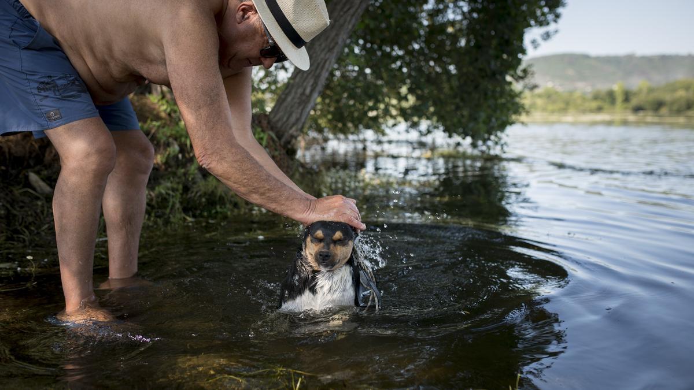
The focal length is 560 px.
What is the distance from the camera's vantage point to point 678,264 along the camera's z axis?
4703 millimetres

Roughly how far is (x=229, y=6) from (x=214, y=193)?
4.21m

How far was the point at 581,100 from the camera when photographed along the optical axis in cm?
4481

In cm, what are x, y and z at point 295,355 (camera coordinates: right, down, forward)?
(-27, 85, 292)

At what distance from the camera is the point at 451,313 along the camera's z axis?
11.9 ft

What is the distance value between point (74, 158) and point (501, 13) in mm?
8249

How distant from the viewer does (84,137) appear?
3191 millimetres

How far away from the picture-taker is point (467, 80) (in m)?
10.6

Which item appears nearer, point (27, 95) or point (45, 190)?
point (27, 95)

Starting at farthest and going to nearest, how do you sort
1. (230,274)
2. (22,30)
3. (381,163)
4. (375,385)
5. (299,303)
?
(381,163) → (230,274) → (299,303) → (22,30) → (375,385)

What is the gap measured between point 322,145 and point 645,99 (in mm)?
31429

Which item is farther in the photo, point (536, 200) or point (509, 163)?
point (509, 163)

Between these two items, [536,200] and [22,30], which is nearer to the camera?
[22,30]

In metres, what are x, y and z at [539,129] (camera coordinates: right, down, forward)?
(8.85, -3.02, 25.50)

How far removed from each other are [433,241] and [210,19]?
3448 mm

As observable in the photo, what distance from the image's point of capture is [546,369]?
2768 mm

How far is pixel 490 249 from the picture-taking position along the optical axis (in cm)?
526

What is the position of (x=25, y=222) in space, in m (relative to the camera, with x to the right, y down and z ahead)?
(-3.20, 0.28, 5.53)

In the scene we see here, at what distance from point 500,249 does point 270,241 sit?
2251 millimetres

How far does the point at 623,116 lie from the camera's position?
3459cm

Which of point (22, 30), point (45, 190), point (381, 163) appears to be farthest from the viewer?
point (381, 163)

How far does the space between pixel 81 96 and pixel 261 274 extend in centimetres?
200

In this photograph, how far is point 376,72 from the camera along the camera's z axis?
10.3m
